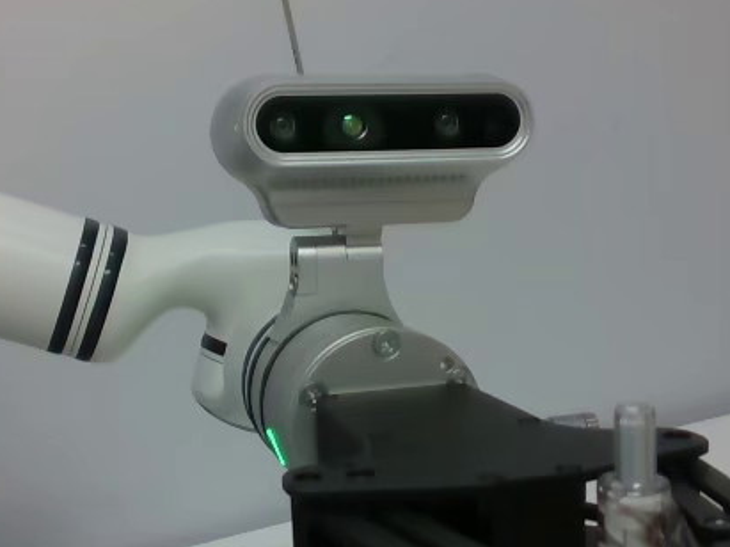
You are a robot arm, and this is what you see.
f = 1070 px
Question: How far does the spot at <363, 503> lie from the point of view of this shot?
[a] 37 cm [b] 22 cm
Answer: [b] 22 cm

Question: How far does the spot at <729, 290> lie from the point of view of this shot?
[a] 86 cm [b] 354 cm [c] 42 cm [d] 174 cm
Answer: [a] 86 cm

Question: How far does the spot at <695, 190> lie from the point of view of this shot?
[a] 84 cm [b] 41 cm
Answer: [a] 84 cm

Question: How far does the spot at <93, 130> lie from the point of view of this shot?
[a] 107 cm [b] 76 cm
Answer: [b] 76 cm

